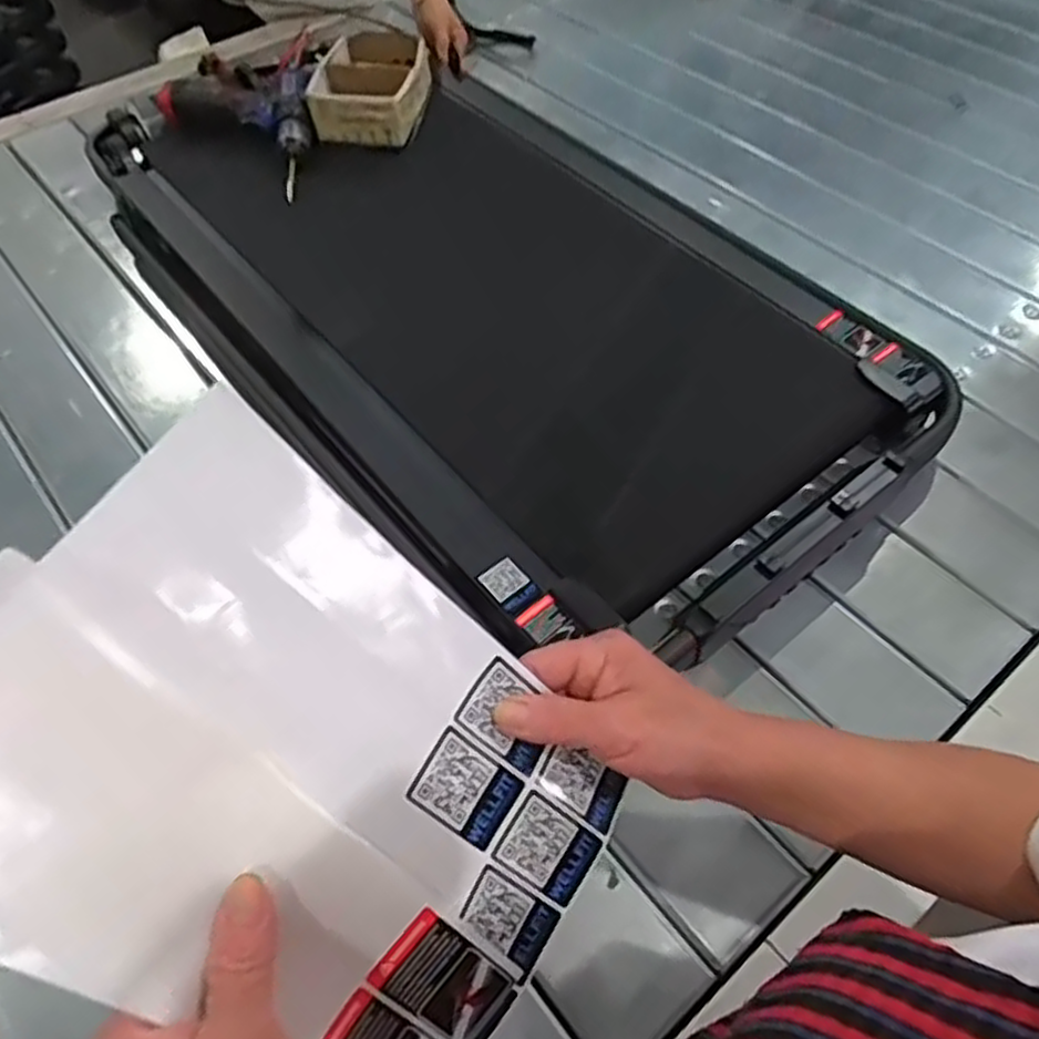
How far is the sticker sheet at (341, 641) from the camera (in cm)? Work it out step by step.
Opposite edges: (129, 472), (576, 892)
Actual span ≈ 24.8 cm
Span in pixels = √((576 − 129)² + (892 − 472)²) = 613 px
Focal length ≈ 790 px
Distance from the camera = focal length × actual span / span in pixels = 790 × 24.8 / 613 = 32.0 cm
